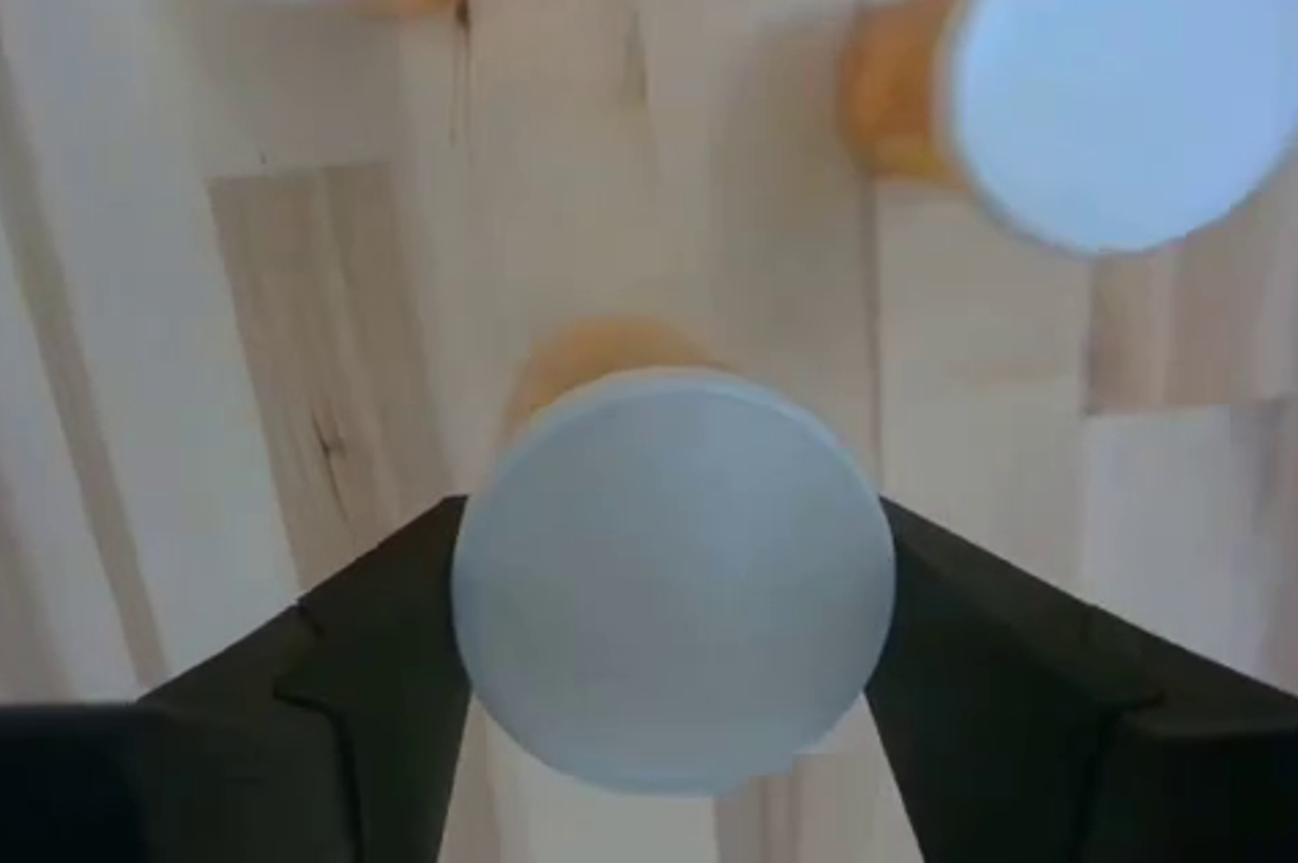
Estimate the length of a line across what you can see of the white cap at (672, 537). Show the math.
Real size: about 4.2 cm
Edges: (672, 372), (672, 790)
Size in pixels = 790 - 372 = 418 px
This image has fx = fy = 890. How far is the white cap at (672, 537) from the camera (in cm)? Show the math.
Distance from the camera = focal length * real size / size in pixels = 890 * 4.2 / 418 = 8.9 cm
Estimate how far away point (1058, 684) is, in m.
0.063
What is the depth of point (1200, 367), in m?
0.187
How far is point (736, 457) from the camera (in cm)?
8.3
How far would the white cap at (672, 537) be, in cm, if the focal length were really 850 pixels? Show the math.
Distance from the camera = focal length * real size / size in pixels = 850 * 4.2 / 418 = 8.5 cm
